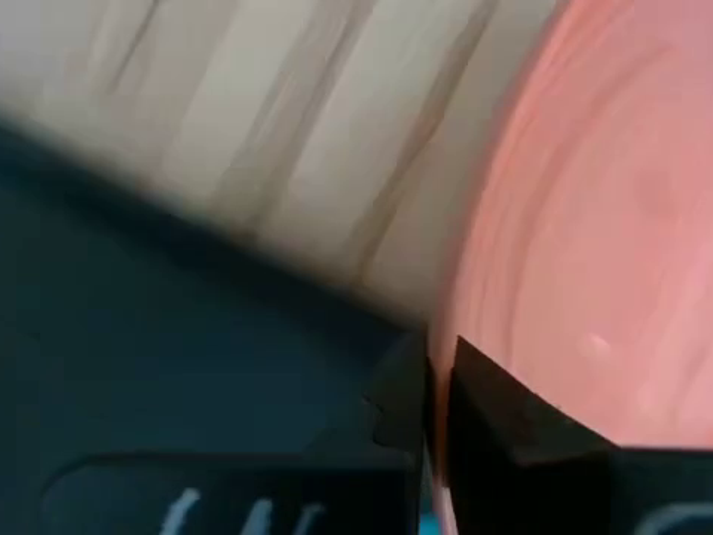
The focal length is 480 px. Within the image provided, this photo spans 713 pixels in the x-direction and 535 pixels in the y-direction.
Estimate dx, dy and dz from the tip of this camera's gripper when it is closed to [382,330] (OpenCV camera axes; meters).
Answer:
(-0.003, 0.009, 0.105)

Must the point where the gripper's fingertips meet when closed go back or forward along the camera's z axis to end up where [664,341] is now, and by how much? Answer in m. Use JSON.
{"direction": "forward", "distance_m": 0.036}

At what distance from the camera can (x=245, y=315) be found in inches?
7.96

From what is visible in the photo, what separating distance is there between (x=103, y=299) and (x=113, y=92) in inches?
3.13

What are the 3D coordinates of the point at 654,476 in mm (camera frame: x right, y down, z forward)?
(21, 15, 33)

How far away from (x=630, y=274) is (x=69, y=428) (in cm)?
21.4

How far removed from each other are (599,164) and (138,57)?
0.550 feet

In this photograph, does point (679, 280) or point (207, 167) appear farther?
point (207, 167)

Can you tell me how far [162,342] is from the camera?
19.7cm

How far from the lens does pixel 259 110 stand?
195 millimetres

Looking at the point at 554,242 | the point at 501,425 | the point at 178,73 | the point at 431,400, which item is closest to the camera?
the point at 501,425

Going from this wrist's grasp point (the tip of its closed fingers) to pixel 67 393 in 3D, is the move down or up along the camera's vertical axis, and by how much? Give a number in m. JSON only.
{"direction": "down", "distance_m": 0.030}

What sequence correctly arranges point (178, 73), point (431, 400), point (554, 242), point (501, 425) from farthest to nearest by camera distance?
point (178, 73) → point (554, 242) → point (431, 400) → point (501, 425)

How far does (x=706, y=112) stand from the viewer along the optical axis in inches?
5.35

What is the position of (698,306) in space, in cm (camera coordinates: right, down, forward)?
(10.8, 1.2, 14.5)

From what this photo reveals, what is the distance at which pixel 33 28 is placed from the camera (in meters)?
0.177

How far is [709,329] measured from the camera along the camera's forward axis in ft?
0.482

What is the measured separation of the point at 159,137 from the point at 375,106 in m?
0.088

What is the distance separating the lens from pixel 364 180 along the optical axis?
0.677ft

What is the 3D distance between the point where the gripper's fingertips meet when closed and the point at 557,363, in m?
0.050

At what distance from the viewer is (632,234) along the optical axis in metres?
0.137

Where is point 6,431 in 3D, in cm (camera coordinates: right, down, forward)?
(-13.7, 6.4, 19.0)

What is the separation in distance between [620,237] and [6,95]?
0.707 ft

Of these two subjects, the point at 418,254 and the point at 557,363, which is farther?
the point at 418,254

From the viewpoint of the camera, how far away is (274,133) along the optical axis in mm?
197

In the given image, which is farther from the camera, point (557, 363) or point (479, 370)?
point (557, 363)

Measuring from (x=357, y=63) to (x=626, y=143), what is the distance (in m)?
0.114
